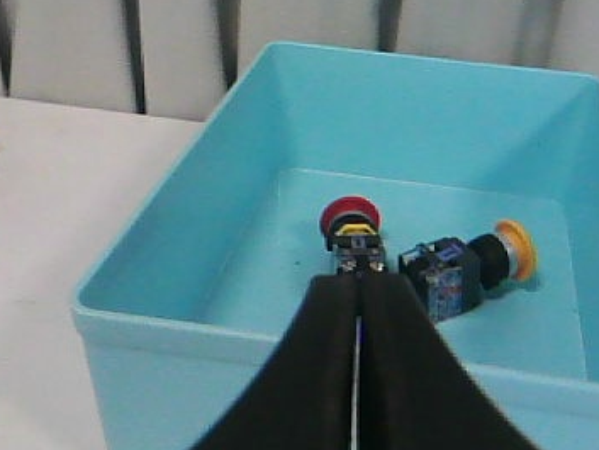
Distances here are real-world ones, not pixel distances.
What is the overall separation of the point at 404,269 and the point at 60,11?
37.1cm

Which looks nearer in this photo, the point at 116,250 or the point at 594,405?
the point at 594,405

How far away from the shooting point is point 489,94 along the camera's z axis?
1.866ft

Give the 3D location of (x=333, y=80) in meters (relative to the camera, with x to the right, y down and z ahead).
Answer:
(0.024, -0.102, 0.588)

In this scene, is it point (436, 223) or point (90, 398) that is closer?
point (90, 398)

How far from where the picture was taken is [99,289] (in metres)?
0.357

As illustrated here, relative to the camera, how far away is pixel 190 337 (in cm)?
32.6

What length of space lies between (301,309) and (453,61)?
488 millimetres

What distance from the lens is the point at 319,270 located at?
1.714 ft

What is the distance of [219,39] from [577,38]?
0.275 meters

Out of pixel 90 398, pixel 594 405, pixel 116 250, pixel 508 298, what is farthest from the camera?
pixel 508 298

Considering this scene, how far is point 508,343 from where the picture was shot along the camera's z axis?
473mm

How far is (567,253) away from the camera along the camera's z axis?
546 millimetres

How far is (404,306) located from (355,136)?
510 mm

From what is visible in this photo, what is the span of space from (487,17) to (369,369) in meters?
0.548

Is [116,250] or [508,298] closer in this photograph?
[116,250]

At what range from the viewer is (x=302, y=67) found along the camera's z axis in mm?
586

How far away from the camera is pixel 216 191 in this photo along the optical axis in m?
0.489

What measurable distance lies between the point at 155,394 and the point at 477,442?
28.9 centimetres

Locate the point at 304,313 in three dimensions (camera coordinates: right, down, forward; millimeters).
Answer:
(1, 10, 101)

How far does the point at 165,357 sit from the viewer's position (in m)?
0.336

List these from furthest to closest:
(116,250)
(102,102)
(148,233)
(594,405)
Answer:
(102,102) > (148,233) > (116,250) > (594,405)

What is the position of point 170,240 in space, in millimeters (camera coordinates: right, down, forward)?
(-64, 7, 428)
